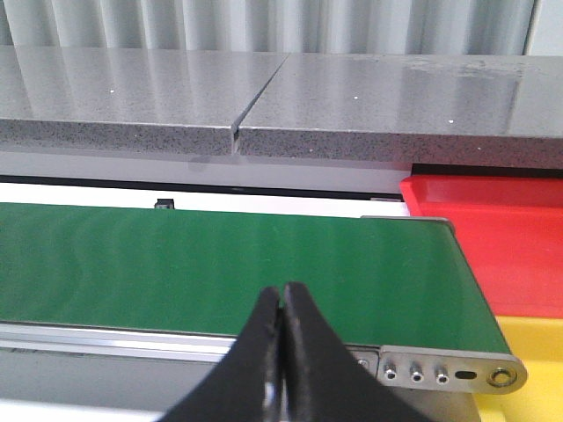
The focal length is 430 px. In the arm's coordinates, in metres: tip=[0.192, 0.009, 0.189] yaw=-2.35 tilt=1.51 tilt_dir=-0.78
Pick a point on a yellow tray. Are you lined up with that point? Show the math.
Yellow tray: pixel (534, 338)
Going straight down, the gripper lands: below the image
Offset right in the image ≈ 0.187 m
Offset up in the image ≈ 0.162 m
Image right, in the arm's axes = (cos(yaw), sin(yaw)) = (cos(-2.35), sin(-2.35)) = (-0.703, -0.711)
Image up, in the arm's axes = (-sin(yaw), cos(yaw)) = (0.711, -0.703)
Move = offset right · image right + offset up · image up = 0.187 · (-0.703, -0.711) + 0.162 · (0.711, -0.703) = (-0.016, -0.247) m
Target = tip + move = (0.192, 0.009) + (-0.016, -0.247) = (0.176, -0.238) m
Distance to move = √((-0.016)² + (-0.247)²) = 0.248 m
Lined up (within 0.02 m)? 0.248 ≥ 0.02, so no
